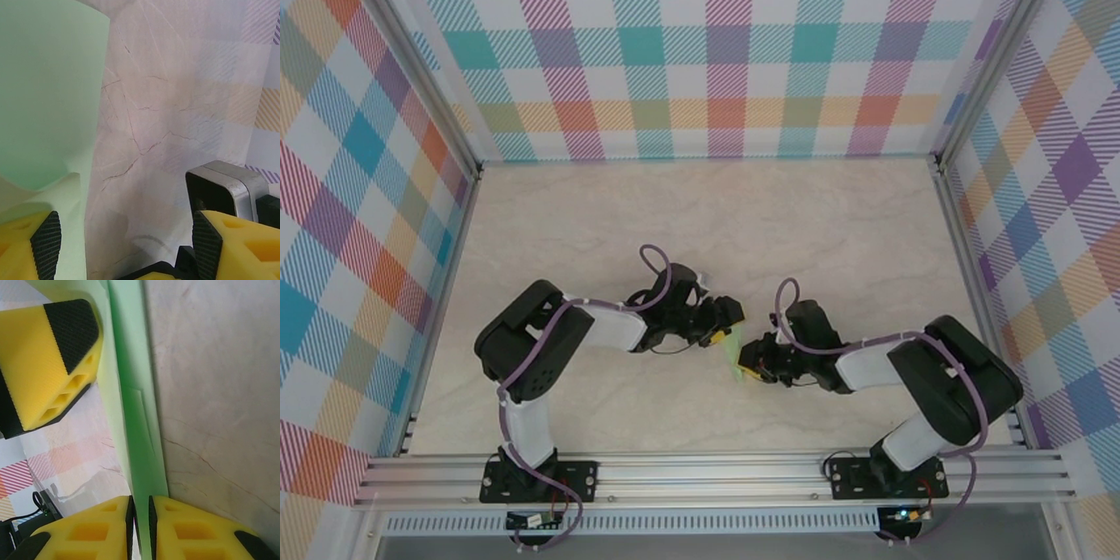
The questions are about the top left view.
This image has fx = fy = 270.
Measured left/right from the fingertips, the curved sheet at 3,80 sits 3 cm left.
